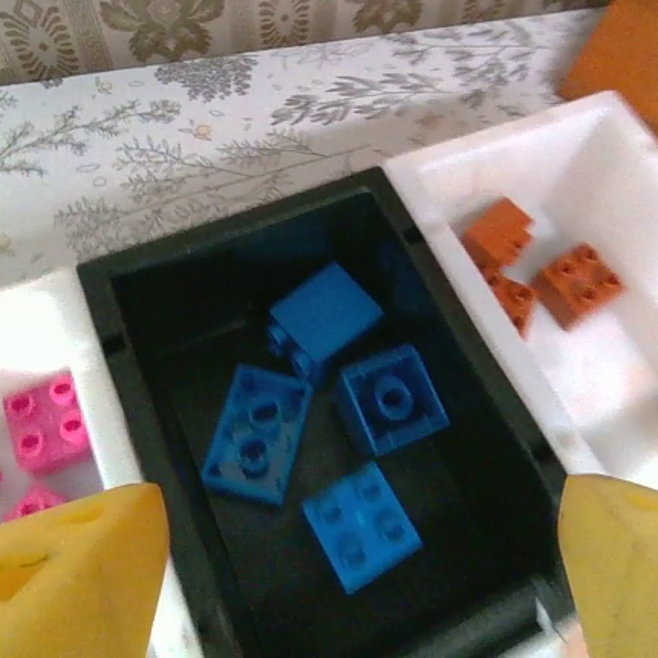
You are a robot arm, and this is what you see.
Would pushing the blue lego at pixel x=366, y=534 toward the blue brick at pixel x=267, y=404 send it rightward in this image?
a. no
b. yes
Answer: a
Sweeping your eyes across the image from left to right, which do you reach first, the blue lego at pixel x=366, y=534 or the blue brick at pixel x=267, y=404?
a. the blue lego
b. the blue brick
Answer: b
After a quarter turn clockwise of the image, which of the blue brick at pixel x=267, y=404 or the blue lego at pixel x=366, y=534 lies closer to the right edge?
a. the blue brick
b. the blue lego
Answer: a
